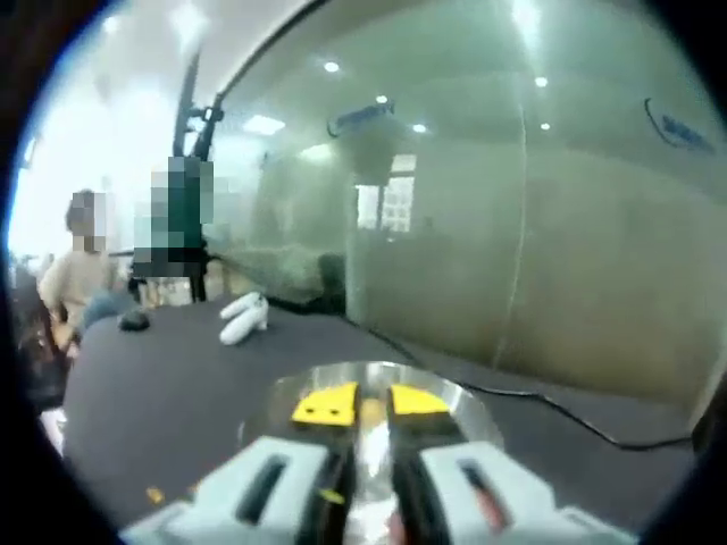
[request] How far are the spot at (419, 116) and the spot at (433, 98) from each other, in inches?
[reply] About 2.2 inches.
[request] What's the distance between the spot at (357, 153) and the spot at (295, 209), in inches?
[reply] About 12.3 inches.
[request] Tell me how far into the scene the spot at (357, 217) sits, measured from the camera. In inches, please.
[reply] About 23.2 inches.
